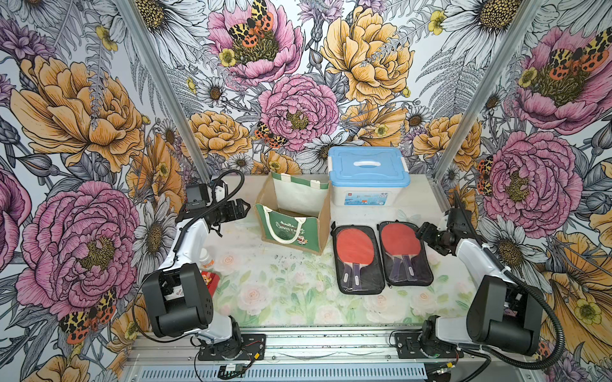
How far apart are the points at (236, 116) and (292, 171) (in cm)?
37.6
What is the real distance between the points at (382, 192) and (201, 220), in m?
0.72
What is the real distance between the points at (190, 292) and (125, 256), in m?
0.45
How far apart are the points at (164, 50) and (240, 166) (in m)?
0.56
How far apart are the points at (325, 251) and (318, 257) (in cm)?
3.6
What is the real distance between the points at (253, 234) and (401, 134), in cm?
79.6
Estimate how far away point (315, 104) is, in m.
1.00
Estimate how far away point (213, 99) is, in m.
0.97
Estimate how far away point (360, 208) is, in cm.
112.0
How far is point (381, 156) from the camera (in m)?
1.09
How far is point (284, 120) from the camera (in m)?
1.05
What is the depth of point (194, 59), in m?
0.85
